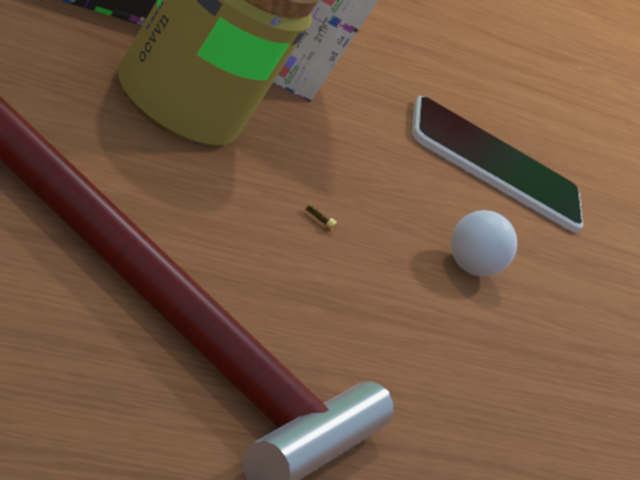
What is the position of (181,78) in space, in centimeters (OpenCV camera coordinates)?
(-8.3, -9.6, 107.5)

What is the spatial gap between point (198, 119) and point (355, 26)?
0.570 feet

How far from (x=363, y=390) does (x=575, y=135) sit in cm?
58.6

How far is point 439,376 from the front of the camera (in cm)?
104.9

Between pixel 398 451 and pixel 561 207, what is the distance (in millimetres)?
403

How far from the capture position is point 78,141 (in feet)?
3.393

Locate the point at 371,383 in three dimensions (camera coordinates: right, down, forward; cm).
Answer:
(2.7, 7.6, 95.3)

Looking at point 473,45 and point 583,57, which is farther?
point 583,57

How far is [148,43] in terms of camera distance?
1.086 metres

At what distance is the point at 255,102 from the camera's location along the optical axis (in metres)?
1.104

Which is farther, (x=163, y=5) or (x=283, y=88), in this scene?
(x=283, y=88)

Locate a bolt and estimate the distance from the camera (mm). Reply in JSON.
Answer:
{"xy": [321, 217], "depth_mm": 1112}

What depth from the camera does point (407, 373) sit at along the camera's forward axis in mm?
1032

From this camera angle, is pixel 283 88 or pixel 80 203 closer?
pixel 80 203

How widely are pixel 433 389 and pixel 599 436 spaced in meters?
0.128

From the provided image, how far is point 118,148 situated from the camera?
1.053m

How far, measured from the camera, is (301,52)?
4.017 ft

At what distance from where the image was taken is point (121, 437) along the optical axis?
84.5 centimetres
